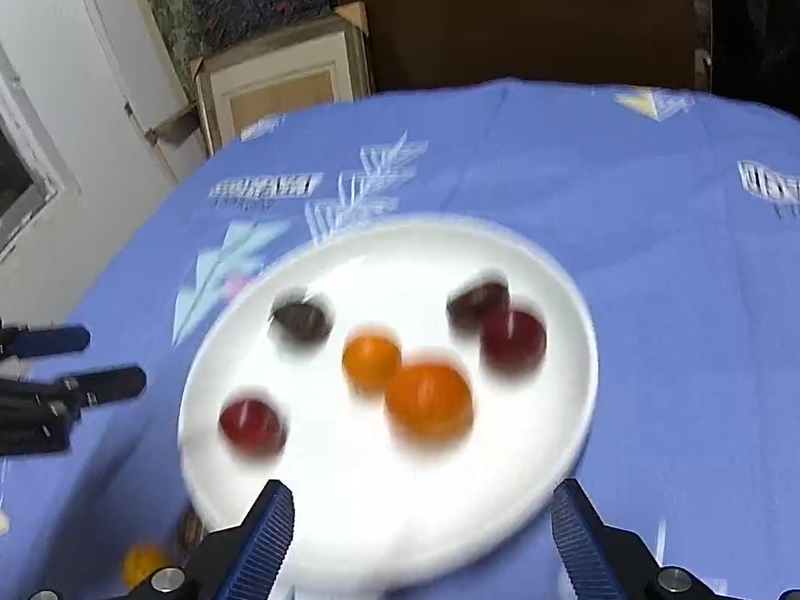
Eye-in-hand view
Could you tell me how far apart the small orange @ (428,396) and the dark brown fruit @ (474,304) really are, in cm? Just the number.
7.3
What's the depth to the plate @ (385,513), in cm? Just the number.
23.6
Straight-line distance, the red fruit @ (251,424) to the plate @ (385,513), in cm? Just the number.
9.0
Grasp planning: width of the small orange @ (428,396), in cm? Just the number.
4.4
